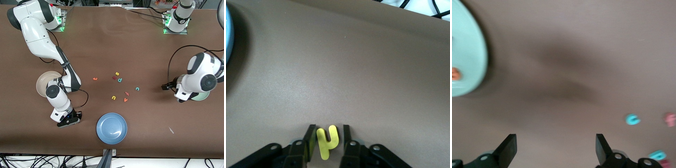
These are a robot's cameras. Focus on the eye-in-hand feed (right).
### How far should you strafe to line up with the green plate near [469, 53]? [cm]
16.3 centimeters to the left

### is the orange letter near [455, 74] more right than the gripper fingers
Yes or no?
no

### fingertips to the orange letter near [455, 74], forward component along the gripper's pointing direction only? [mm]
99 millimeters

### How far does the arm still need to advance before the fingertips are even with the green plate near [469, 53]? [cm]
8.9 centimeters

